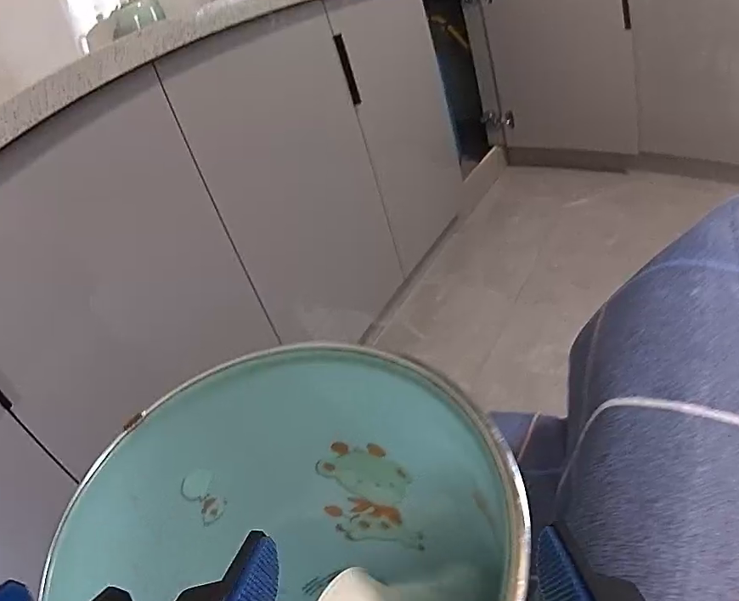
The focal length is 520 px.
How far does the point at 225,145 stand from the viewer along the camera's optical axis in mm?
733

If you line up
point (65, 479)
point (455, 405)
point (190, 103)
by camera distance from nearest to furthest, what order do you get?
point (455, 405) < point (65, 479) < point (190, 103)

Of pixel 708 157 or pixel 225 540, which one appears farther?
pixel 708 157

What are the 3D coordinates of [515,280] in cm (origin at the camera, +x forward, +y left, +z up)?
(126.1, -35.5, 5.5)

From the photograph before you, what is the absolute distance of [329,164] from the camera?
0.942 metres

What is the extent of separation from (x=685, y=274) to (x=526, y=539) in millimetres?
143

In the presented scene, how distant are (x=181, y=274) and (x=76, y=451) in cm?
27.2

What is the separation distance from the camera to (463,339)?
113.3 cm

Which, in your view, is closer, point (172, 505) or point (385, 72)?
point (172, 505)

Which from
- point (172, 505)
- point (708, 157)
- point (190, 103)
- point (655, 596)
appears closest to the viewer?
point (655, 596)

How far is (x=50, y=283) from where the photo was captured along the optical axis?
52.5 cm

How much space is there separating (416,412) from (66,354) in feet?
1.620

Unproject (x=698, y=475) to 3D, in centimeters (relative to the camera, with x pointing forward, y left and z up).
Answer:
(13.0, -10.0, -4.9)

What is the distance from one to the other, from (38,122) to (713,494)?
642 mm

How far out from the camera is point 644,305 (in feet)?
0.676

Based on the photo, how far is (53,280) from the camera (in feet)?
1.732

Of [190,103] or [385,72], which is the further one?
[385,72]

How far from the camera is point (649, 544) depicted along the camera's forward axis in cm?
11.8

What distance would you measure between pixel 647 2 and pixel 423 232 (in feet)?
3.236

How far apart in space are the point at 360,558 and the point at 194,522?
0.128 meters

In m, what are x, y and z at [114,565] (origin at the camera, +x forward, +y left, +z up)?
(0.224, 0.136, -0.130)

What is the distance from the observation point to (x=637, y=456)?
0.145 m

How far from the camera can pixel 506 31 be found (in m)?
1.488
